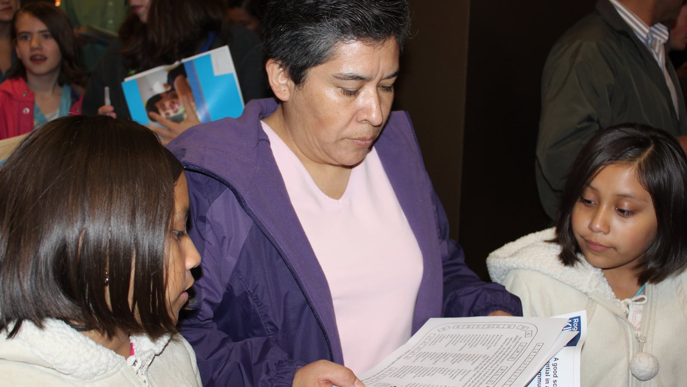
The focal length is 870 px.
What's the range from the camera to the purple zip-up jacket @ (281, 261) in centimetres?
115.7 cm
